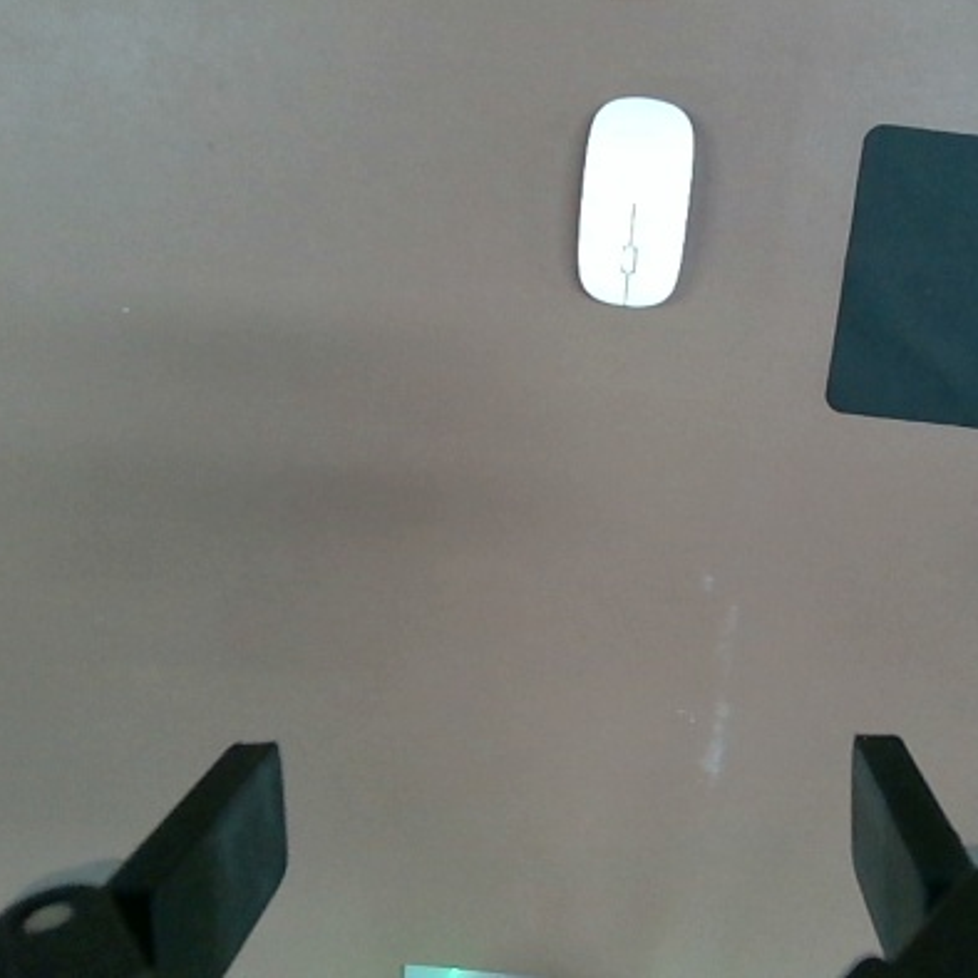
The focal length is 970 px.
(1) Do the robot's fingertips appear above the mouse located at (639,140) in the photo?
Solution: No
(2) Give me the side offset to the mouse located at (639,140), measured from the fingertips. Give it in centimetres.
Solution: Right: 1.3 cm
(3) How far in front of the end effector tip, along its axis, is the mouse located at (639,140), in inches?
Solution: 14.6 in
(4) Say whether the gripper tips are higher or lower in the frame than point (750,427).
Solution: Lower
